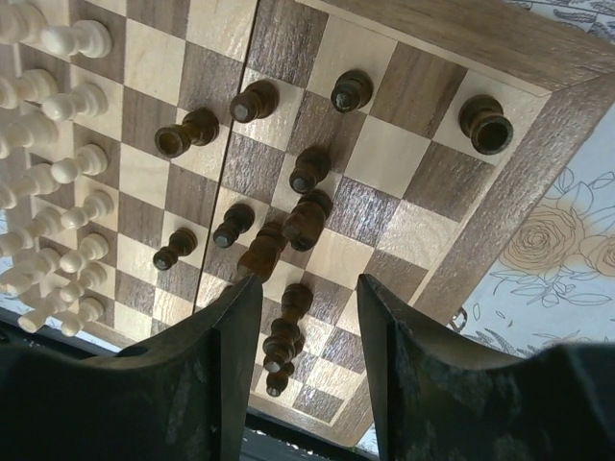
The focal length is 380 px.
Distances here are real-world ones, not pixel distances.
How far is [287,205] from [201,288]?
0.287 ft

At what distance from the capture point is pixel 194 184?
201 millimetres

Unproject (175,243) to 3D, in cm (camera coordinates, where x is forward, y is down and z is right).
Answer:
(20.8, 0.5, -7.5)

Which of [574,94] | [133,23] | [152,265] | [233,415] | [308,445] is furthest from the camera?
[308,445]

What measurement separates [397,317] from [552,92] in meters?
0.114

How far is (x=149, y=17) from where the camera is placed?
165 millimetres

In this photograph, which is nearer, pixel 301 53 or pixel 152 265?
pixel 301 53

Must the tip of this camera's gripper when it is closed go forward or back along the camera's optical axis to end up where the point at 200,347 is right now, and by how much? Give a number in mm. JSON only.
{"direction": "back", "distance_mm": 72}

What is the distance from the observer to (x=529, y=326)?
8.84 inches

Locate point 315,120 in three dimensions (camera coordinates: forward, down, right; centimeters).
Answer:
(17.0, -5.1, 0.2)

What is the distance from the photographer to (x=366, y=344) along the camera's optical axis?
4.99 inches

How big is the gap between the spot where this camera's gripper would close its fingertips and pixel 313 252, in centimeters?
5.7

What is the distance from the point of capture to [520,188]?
16.4 centimetres

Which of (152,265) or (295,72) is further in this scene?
(152,265)

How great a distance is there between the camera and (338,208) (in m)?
0.189

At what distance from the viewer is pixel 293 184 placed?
158mm

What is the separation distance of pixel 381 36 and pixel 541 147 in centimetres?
8.0

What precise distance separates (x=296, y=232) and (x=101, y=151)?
12.6cm

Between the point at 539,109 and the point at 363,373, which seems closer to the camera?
the point at 539,109

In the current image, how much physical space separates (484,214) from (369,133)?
0.214ft

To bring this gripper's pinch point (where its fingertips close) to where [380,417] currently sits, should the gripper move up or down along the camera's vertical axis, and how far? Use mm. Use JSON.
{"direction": "down", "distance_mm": 31}

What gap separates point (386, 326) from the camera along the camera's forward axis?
93 mm

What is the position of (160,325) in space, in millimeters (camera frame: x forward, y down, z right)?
(265, 64, -107)

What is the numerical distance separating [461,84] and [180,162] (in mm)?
139

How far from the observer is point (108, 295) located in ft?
0.868

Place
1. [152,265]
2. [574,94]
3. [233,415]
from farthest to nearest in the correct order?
[152,265] > [574,94] > [233,415]

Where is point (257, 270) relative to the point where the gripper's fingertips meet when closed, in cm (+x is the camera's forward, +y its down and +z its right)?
(2.6, -0.3, -2.3)
